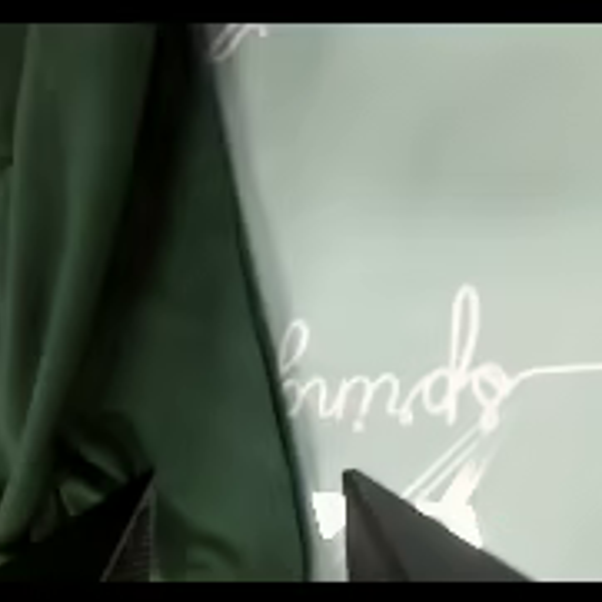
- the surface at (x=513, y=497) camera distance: 0.248 meters
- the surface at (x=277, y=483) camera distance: 0.308 meters
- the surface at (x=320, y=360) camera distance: 0.275 meters
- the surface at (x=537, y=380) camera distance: 0.229 meters
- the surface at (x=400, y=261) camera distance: 0.241 meters
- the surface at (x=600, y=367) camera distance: 0.216 meters
